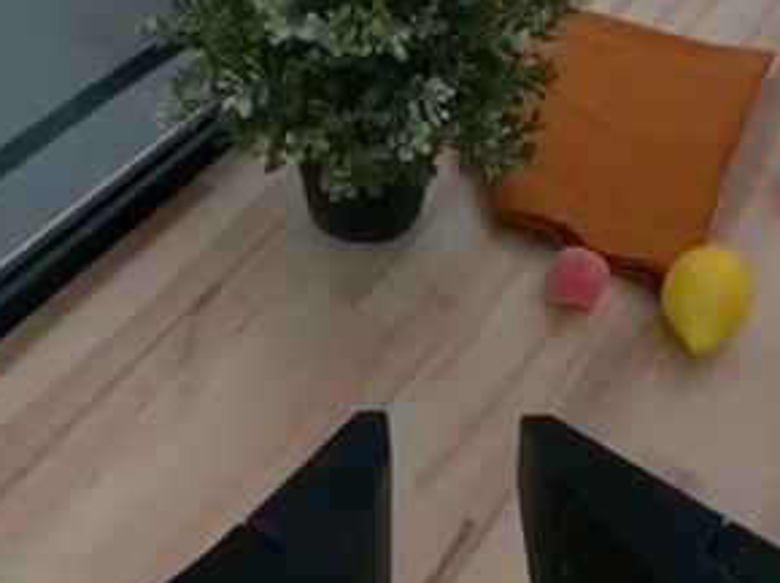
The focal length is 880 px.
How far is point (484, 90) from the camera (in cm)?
36.4
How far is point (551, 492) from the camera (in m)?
0.09
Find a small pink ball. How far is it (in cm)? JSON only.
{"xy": [578, 276], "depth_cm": 44.9}
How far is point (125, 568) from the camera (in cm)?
36.6
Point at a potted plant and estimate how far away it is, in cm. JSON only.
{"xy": [368, 9], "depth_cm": 33.7}
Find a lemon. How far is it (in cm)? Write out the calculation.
Pixel: (711, 282)
Edge pixels: (672, 328), (741, 260)
Apparent size = sqrt((741 - 672)^2 + (328 - 260)^2) = 97 px
True size ≈ 4.7 cm
Depth = focal length * true size / apparent size = 880 * 4.7 / 97 = 42.6 cm
